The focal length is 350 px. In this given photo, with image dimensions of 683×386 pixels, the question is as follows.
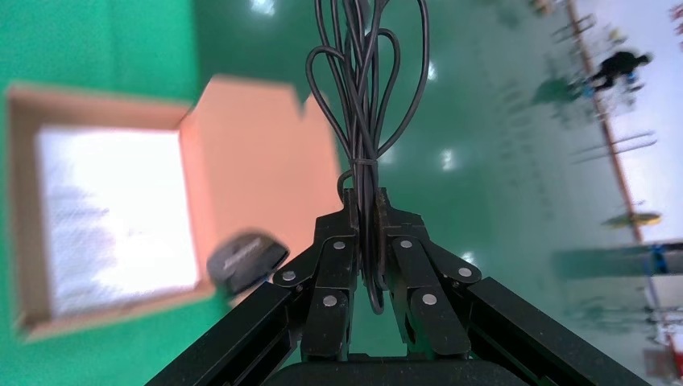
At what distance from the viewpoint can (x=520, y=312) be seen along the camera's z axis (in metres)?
0.085

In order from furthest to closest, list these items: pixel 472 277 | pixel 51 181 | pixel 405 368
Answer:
pixel 51 181 > pixel 472 277 > pixel 405 368

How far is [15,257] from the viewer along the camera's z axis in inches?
13.58

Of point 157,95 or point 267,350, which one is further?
point 157,95

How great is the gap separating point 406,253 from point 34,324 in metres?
0.415

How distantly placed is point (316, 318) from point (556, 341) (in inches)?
2.11

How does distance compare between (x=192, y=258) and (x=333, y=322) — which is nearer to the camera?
(x=333, y=322)

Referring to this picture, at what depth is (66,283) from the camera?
0.365 m

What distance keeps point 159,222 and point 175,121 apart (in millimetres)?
138

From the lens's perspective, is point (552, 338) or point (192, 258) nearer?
point (552, 338)

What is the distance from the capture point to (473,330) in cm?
9.6

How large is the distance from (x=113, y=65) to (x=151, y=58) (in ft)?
0.166

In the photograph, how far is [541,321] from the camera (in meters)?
0.082

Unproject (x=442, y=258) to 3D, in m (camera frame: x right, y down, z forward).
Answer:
(0.030, 0.019, 0.108)

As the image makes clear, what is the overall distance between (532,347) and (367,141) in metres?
0.089

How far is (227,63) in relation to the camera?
547 millimetres

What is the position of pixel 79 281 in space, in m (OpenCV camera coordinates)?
(-0.283, 0.091, 0.373)

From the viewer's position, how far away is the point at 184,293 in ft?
1.417

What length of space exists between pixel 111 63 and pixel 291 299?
0.482 m

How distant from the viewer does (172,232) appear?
1.463 ft

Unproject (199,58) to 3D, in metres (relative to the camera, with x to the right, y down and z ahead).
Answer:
(-0.214, -0.206, 0.517)

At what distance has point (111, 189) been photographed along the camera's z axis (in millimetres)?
410

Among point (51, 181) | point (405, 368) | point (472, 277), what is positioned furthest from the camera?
point (51, 181)
